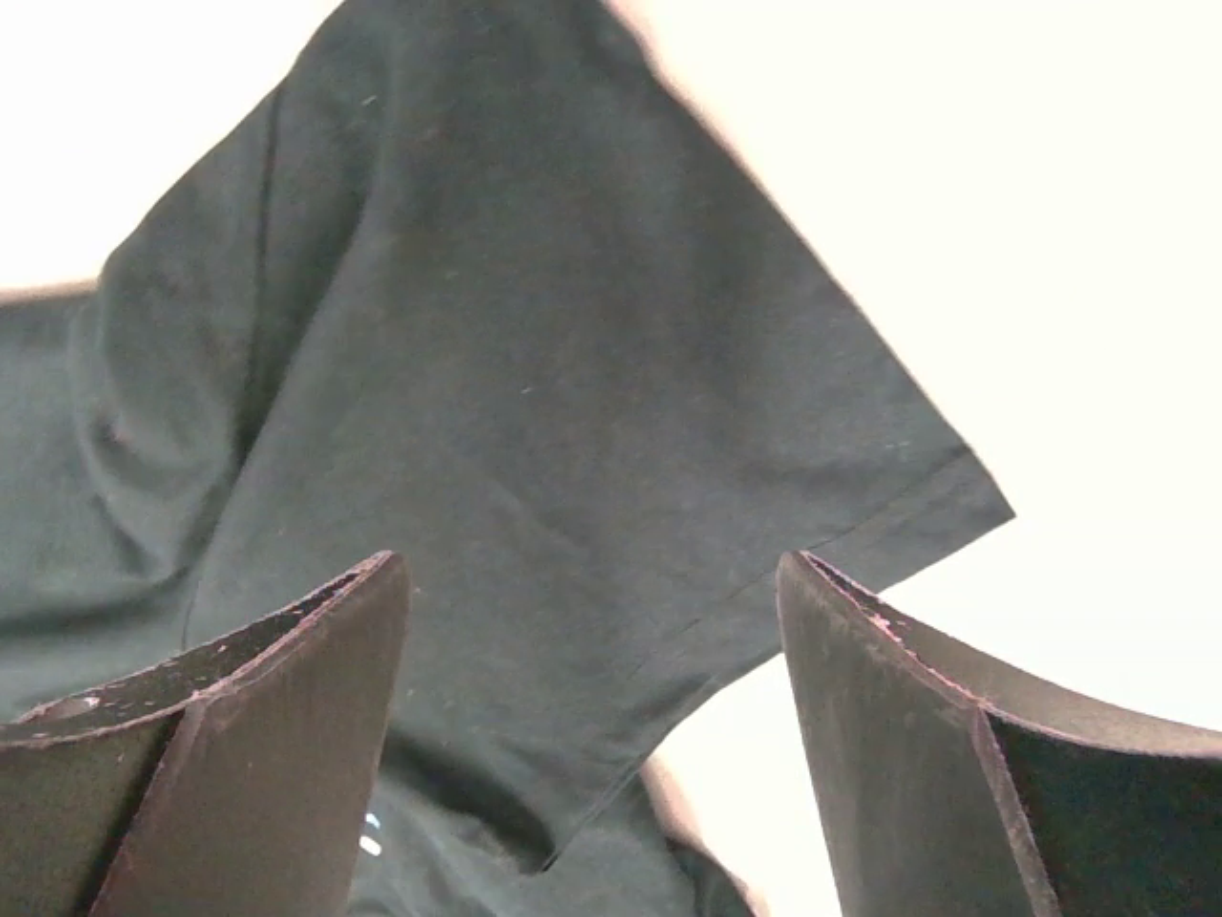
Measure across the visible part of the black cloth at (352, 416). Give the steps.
Actual span ≈ 21.1 cm
Opposite edges: (161, 201), (650, 752)
Span in the image = √((650 - 161)² + (752 - 201)²) = 737 px
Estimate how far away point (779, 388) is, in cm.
19.2
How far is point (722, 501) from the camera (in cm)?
20.6
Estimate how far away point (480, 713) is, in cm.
24.5
